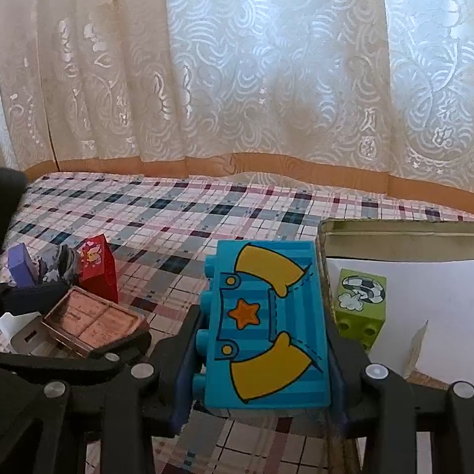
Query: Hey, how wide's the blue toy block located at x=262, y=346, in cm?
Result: 3.8 cm
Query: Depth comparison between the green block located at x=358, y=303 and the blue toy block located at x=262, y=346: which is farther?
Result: the green block
